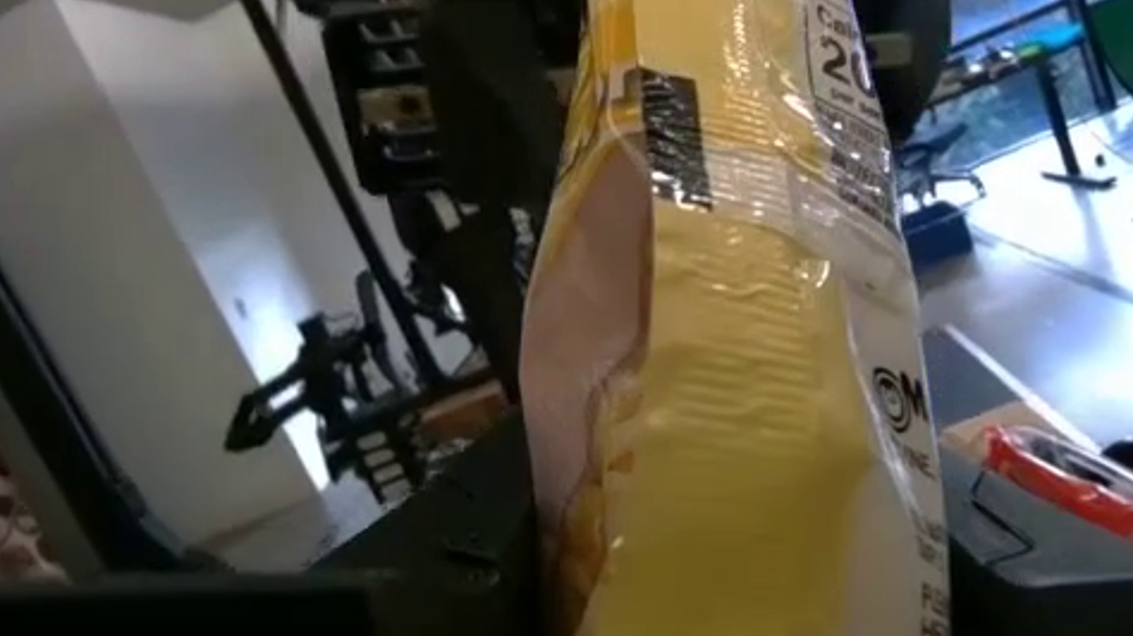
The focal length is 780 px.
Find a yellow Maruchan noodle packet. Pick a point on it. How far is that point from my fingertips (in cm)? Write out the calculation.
Where the fingertips would meet: pixel (706, 420), depth: about 10.9 cm
Yellow Maruchan noodle packet: pixel (739, 496), depth: about 6.1 cm
Ahead = object depth - fingertip depth = 6.1 - 10.9 = -4.8 cm
Right of the fingertips: about -0.2 cm
Down from the fingertips: about -0.2 cm
Straight-line distance = sqrt(ahead^2 + right^2 + down^2) = sqrt((-4.8)^2 + (-0.2)^2 + (-0.2)^2) = 4.8 cm
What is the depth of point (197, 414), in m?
3.967
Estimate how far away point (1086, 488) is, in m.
0.455
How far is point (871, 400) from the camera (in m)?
0.066
